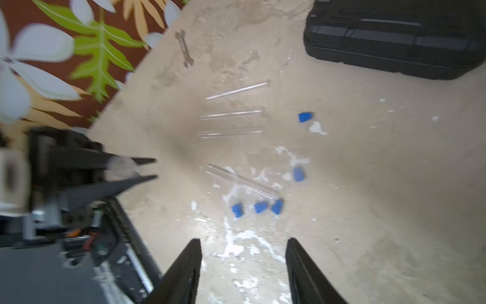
- If the gripper were to line up with the black case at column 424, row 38, would it shift left or right?
1. left
2. right
- 2
- Still short of the black case after the jaws advance 40cm straight ahead?
1. Yes
2. No
- 2
- From the tips of the fingers, how far is it to the blue stopper at column 306, row 115?
1. 10.5cm
2. 26.8cm
3. 16.8cm
4. 6.6cm
- 2
- Tell me whether the test tube at column 262, row 190 sits left of the fingers.
1. No
2. Yes
- 1
- How far forward, along the gripper's axis, is the test tube at column 262, row 190 from the tips of the jaws?
1. 7.8cm
2. 18.3cm
3. 11.9cm
4. 28.0cm
- 2
- Would you say the end effector should go up or down, in its camera view, to point directly at the black case?
1. up
2. down
- 1
